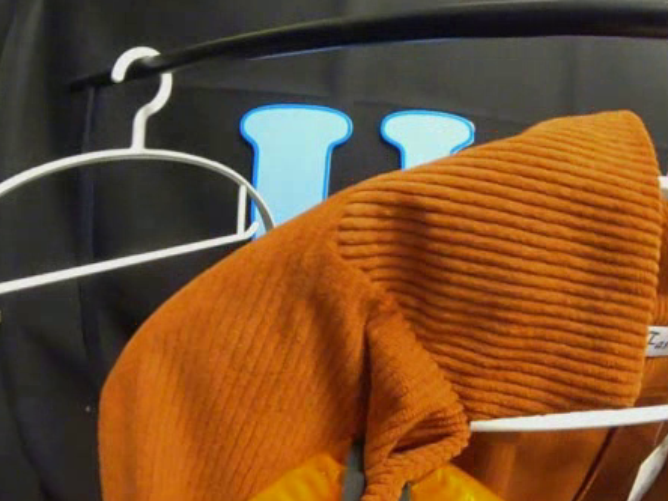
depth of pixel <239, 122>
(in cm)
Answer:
Approx. 66.1 cm
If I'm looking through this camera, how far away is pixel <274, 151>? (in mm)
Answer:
Approx. 662 mm
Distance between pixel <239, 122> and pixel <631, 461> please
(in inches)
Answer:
Approx. 25.4 in
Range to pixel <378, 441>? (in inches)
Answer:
Approx. 4.4 in
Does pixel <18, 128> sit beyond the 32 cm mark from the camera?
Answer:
Yep
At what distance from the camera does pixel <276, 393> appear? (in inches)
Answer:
Approx. 5.1 in
